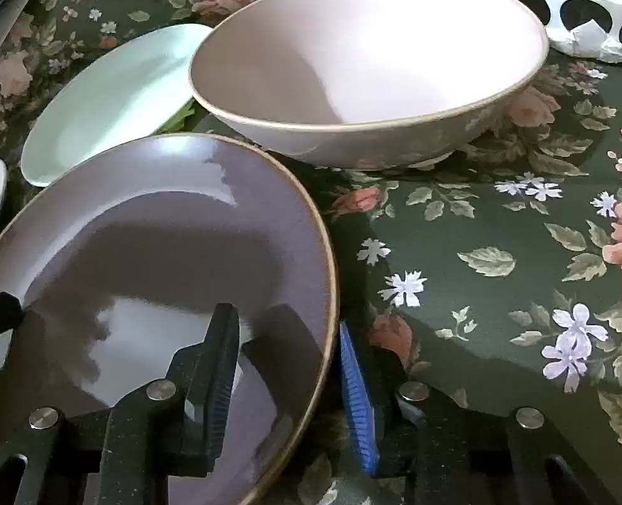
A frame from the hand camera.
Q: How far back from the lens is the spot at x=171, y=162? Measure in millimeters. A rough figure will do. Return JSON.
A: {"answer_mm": 178}
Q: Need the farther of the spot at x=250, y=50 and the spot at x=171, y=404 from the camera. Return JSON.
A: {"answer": "spot at x=250, y=50"}
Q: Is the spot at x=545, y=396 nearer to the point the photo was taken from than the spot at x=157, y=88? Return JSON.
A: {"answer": true}
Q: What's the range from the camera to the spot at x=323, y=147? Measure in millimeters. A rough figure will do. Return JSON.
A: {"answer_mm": 116}
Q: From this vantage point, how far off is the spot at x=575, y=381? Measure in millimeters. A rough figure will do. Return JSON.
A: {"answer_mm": 93}
